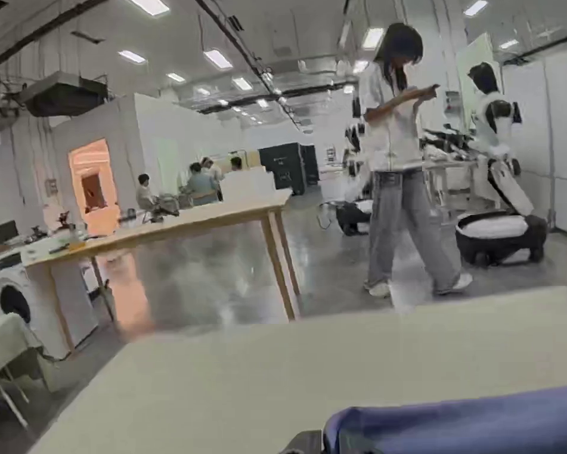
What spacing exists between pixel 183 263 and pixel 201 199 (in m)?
2.117

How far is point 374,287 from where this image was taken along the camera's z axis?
213.6 centimetres

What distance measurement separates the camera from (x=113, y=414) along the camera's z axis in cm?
69.1

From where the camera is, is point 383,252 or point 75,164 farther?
point 75,164

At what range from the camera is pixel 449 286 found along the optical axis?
1.922 m

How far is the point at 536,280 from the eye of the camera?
6.006 feet

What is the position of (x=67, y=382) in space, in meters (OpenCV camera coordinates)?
(-1.400, 0.893, 1.714)

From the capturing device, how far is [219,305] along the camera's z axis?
255.0 cm

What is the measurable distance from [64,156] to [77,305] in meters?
5.983

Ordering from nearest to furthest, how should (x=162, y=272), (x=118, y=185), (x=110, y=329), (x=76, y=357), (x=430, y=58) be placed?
(x=76, y=357)
(x=110, y=329)
(x=162, y=272)
(x=430, y=58)
(x=118, y=185)

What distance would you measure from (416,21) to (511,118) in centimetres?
417.9

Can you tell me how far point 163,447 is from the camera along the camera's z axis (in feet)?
1.832

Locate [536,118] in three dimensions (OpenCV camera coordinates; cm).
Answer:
(249.7, -123.8, 272.6)

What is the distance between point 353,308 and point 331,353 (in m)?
1.312

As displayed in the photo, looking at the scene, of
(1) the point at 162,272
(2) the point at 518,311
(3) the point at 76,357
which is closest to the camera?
(2) the point at 518,311

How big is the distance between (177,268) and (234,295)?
166.1cm

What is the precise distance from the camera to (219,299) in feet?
8.769

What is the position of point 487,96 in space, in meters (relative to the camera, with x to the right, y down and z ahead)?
(1.437, -1.026, 2.095)

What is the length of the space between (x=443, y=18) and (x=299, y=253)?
485.0 centimetres

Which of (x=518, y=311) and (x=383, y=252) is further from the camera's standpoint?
(x=383, y=252)

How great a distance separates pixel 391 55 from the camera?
1.735 meters

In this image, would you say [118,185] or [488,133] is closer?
[488,133]

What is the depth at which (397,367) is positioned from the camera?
2.217 ft
